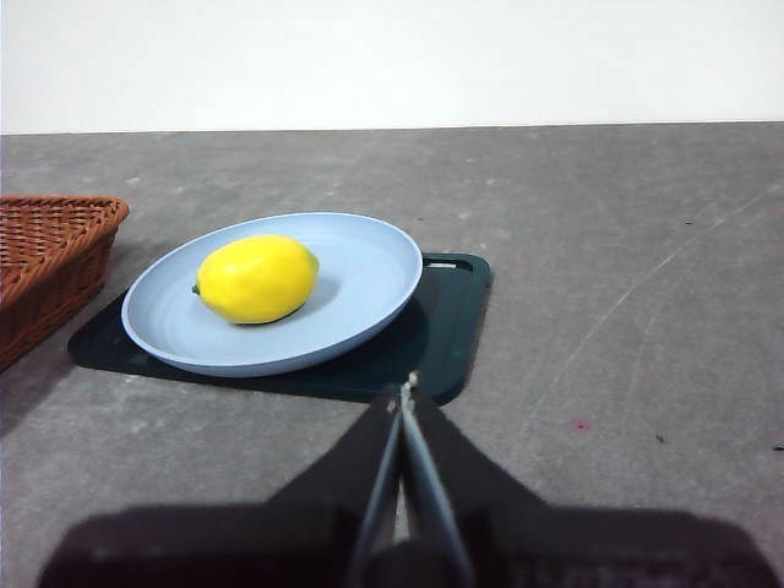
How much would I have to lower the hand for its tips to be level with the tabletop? Roughly 0.125 m
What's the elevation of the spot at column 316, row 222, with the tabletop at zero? Roughly 0.027 m
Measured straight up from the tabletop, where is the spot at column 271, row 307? Roughly 0.028 m
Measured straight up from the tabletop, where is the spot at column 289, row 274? Roughly 0.045 m
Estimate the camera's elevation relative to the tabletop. Roughly 0.216 m
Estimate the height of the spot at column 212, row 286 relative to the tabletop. Roughly 0.048 m
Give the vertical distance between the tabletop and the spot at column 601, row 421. Roughly 0.000 m
